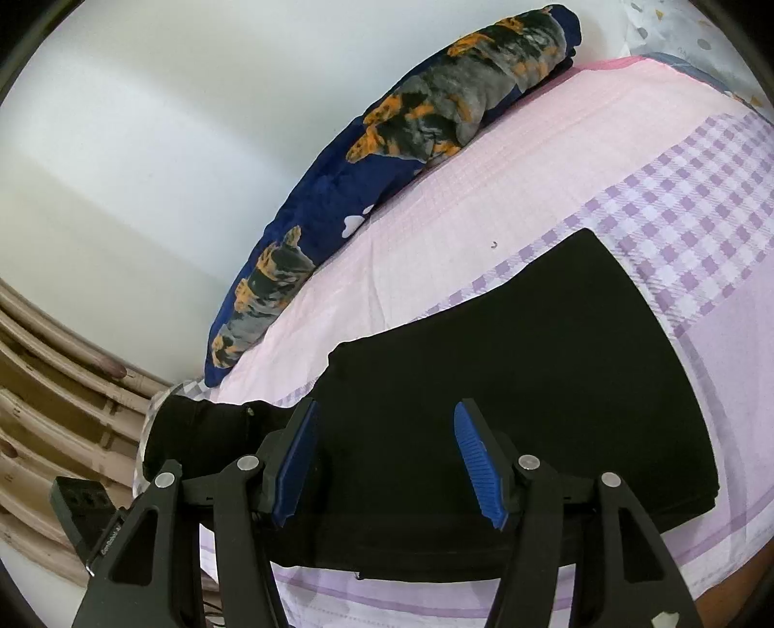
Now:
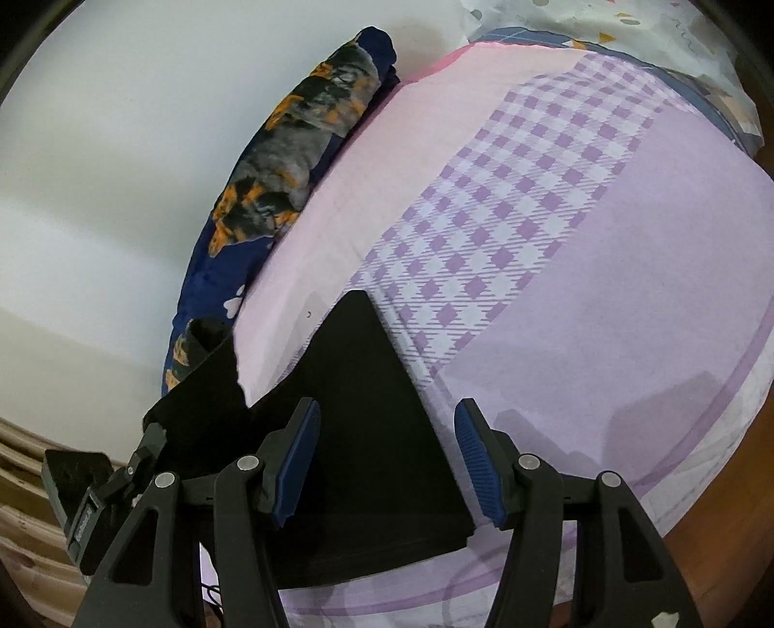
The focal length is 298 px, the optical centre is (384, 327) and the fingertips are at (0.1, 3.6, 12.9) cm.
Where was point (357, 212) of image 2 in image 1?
[561, 160]
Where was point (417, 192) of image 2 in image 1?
[636, 164]
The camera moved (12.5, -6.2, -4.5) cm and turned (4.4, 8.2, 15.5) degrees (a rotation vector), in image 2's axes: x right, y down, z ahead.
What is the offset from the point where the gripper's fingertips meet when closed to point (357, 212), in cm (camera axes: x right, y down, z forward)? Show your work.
Match in image 1: (561, 160)
Lens distortion: too large to triangulate
Estimated depth ≈ 31.2 cm
Right of the camera ≈ -3.1 cm
Down from the camera ≈ -12.8 cm
Offset = (right, down, depth) − fingertips = (-3.1, -12.8, 31.2) − (0.1, 3.6, 12.9) = (-3.2, -16.4, 18.3) cm
Between the fingers? no
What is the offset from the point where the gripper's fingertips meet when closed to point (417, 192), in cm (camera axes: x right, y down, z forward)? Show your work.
Match in image 1: (636, 164)
Lens distortion: too large to triangulate
Estimated depth ≈ 24.6 cm
Right of the camera ≈ 2.9 cm
Down from the camera ≈ -12.1 cm
Offset = (right, down, depth) − fingertips = (2.9, -12.1, 24.6) − (0.1, 3.6, 12.9) = (2.8, -15.7, 11.7) cm
Between the fingers? no
